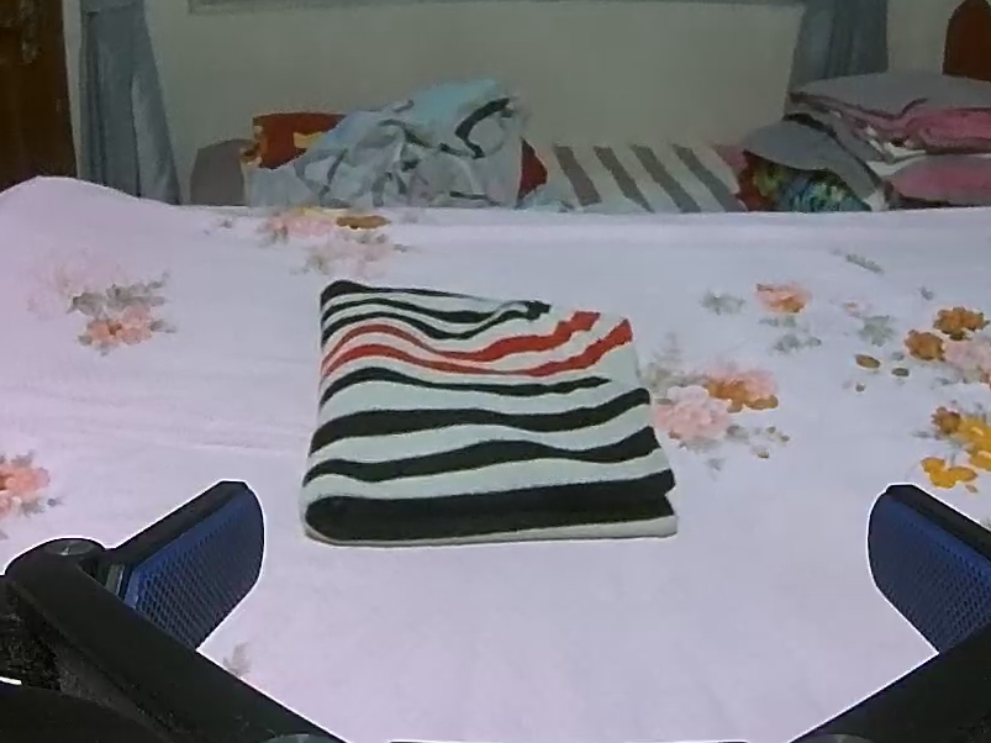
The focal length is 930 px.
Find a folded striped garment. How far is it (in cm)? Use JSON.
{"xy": [485, 423], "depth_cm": 62.2}
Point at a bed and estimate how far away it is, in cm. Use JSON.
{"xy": [448, 639], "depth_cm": 44.4}
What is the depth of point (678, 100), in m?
2.456
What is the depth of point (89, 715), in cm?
6.0
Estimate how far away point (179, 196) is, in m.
2.225
